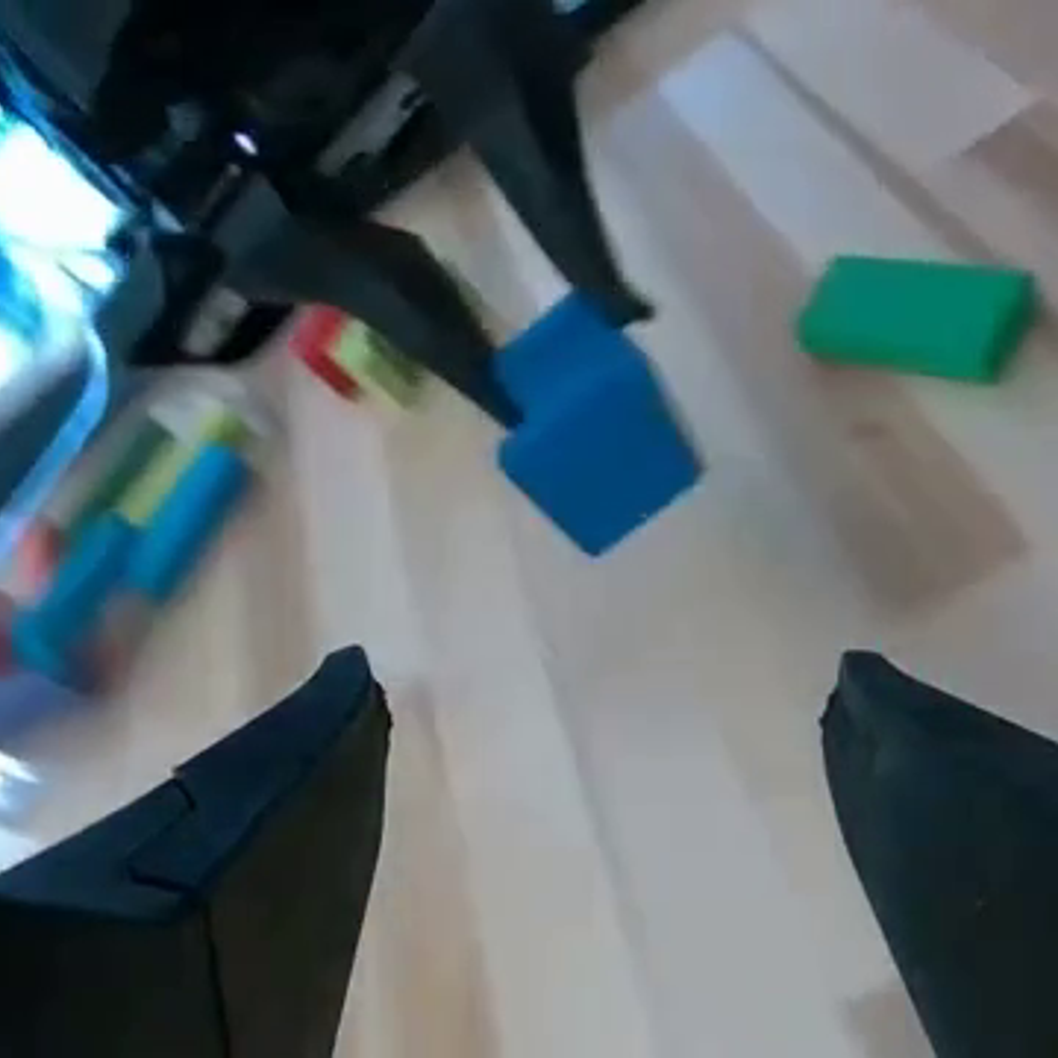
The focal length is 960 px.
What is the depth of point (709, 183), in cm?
37.1
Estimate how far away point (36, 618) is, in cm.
41.3
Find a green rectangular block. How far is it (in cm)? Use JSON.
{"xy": [927, 318], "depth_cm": 26.5}
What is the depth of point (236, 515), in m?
0.445
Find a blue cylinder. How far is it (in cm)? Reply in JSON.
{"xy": [207, 489], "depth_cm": 43.9}
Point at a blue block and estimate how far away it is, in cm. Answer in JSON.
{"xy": [601, 459], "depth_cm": 20.3}
